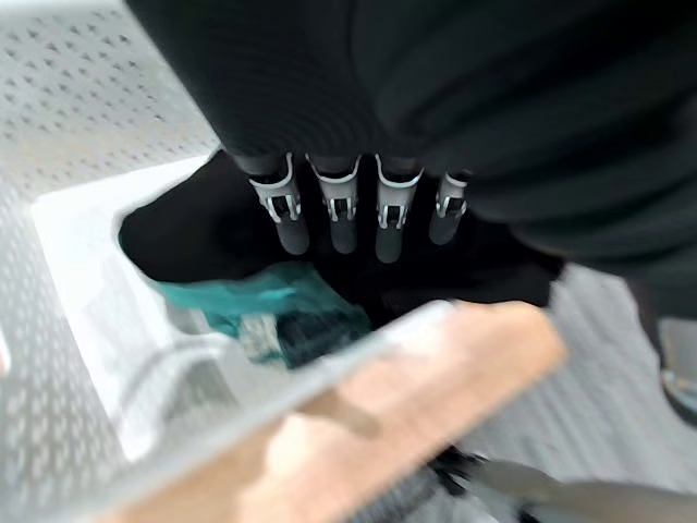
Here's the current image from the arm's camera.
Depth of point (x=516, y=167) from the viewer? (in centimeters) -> 6.8 centimeters
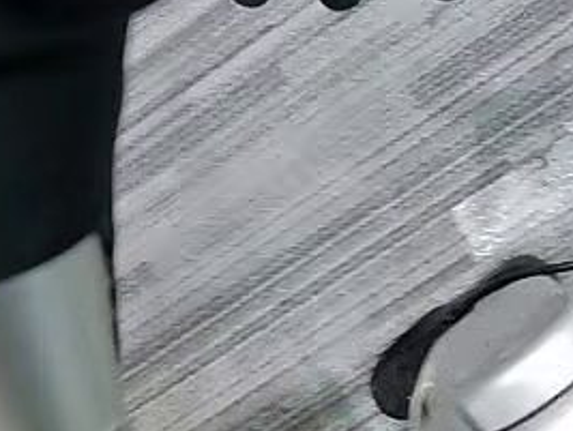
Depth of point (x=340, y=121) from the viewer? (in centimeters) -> 69.9 centimeters
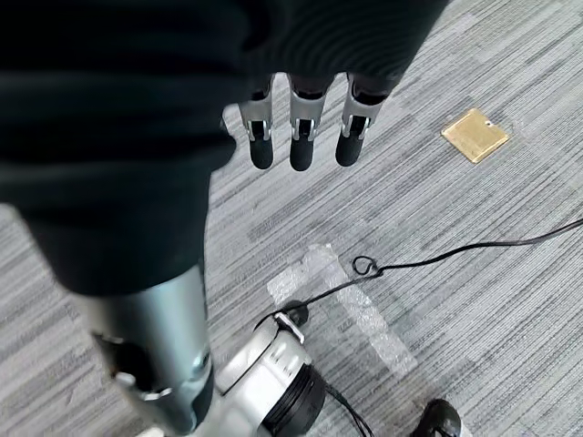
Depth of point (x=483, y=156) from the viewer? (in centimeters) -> 74.3 centimeters
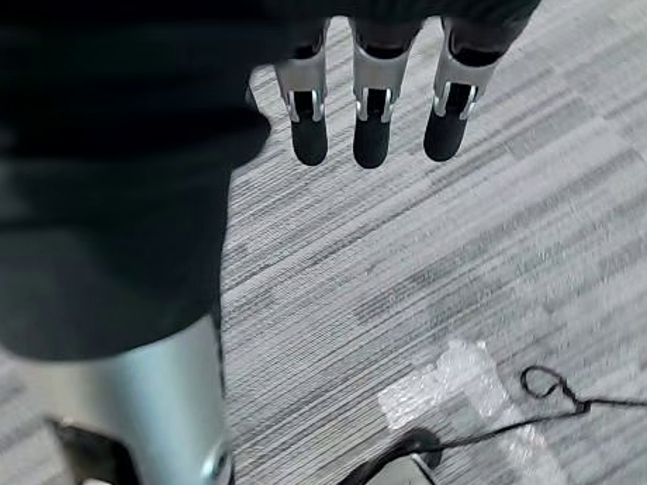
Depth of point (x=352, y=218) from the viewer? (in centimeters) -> 78.0 centimeters
